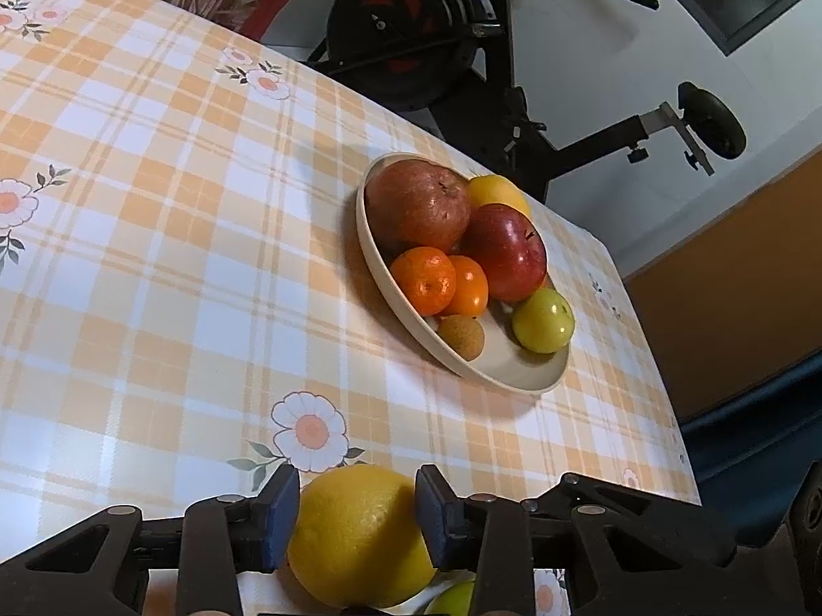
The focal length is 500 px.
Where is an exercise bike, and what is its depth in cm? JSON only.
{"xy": [407, 31], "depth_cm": 111.8}
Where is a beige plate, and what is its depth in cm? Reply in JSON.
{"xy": [503, 355], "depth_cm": 33.5}
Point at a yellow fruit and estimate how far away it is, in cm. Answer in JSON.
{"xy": [356, 549], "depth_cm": 14.7}
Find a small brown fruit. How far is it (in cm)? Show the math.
Location: (459, 331)
Edges: (447, 317), (481, 351)
Span in pixels = √((481 - 447)² + (351 - 317)²) = 48 px
Actual span ≈ 2.8 cm
Distance from the camera = focal length × actual span / span in pixels = 500 × 2.8 / 48 = 29.2 cm
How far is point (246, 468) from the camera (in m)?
0.20
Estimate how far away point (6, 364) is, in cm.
15.2
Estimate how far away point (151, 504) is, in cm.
16.5
